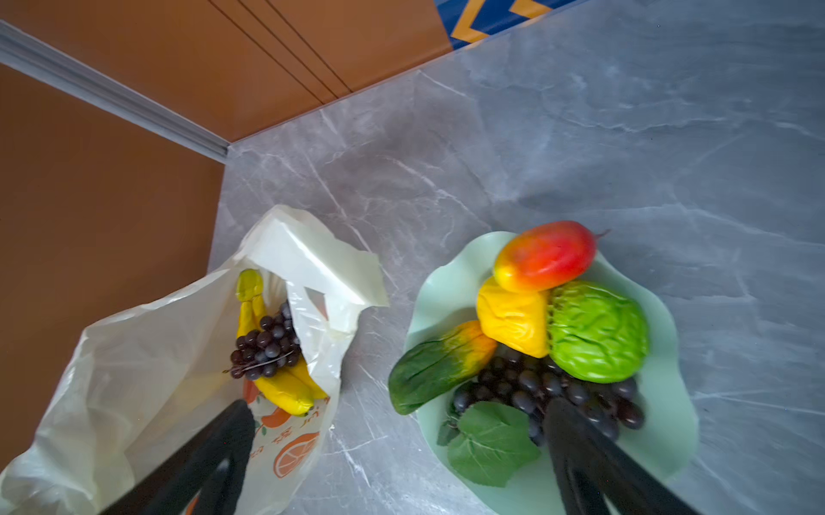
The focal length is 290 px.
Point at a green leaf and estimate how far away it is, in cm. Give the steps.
Location: (491, 449)
Endpoints: (460, 430), (531, 461)
Size in the image = √((531 - 460)² + (461 - 430)²) = 77 px
Real size ≈ 6.1 cm
Depth = focal length · real size / size in the image = 290 · 6.1 / 77 = 23.0 cm
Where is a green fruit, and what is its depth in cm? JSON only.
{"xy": [597, 324], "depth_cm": 20.4}
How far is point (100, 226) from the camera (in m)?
0.55
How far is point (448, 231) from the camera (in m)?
0.38
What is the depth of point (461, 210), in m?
0.37
